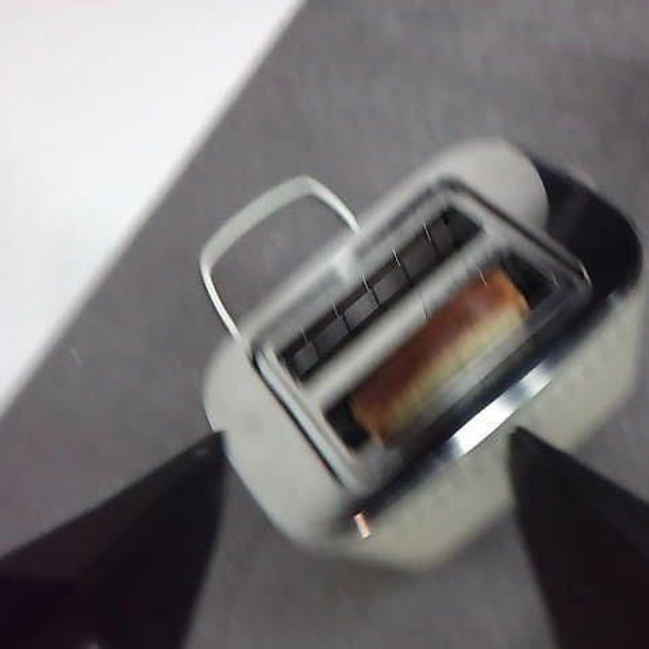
Where along the depth axis is the bread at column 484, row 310, counting from the camera?

32.6 centimetres

the move, not forward, that aims the claw at the toaster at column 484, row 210?

right 6.7 centimetres; up 0.9 centimetres

What is the depth value of the toaster?

35.5 centimetres

Exercise: find the lateral displacement from the fingertips to the bread.

right 6.1 centimetres

